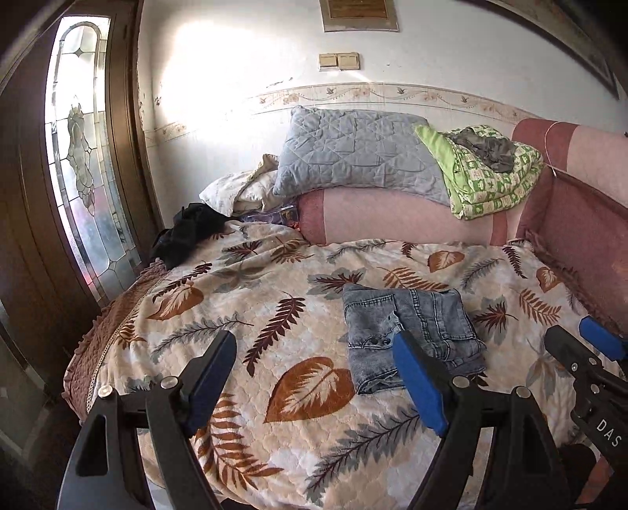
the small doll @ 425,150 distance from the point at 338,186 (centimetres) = Small doll not found.
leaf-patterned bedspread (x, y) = 255,298
